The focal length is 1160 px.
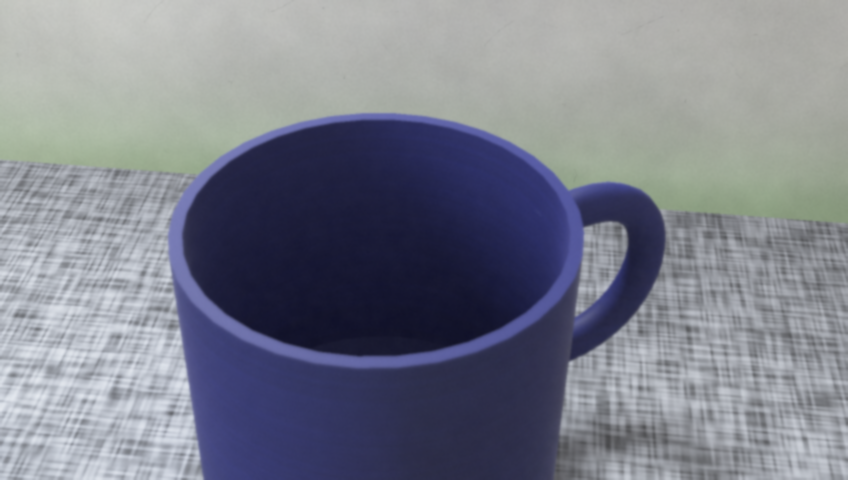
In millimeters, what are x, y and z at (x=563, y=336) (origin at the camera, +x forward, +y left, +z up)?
(247, -30, -21)

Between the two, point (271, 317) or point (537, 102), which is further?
point (537, 102)

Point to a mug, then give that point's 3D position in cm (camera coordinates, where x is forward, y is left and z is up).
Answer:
(391, 283), at (32.0, 0.9, -1.2)

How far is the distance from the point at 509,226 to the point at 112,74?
0.204 metres

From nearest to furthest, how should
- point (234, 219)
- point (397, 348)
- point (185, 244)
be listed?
point (185, 244)
point (234, 219)
point (397, 348)

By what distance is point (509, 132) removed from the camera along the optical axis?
0.426 metres

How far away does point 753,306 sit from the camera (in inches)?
13.97

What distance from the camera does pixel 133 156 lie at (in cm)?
45.1

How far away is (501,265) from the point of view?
29.8cm

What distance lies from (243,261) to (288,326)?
33 mm

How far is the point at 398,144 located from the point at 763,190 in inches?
7.55

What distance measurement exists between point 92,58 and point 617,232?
201 millimetres

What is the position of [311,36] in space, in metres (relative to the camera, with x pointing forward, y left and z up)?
(0.410, 0.040, 0.072)

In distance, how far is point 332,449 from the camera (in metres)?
0.233

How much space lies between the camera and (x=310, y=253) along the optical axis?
0.307 meters

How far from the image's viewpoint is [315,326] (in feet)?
1.062

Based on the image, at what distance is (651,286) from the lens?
305 millimetres

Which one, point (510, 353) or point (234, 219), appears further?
point (234, 219)
